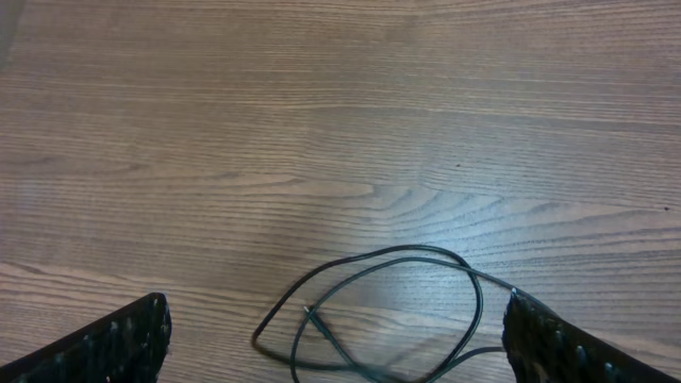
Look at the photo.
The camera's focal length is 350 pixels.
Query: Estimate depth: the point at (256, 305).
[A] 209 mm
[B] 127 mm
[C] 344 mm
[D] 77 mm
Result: C
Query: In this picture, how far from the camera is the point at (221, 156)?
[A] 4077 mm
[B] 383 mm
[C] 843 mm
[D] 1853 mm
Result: B
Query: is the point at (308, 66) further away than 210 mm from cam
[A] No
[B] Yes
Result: B
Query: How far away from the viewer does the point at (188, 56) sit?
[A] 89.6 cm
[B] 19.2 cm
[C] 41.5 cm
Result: C
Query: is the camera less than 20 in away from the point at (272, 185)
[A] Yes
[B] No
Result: A
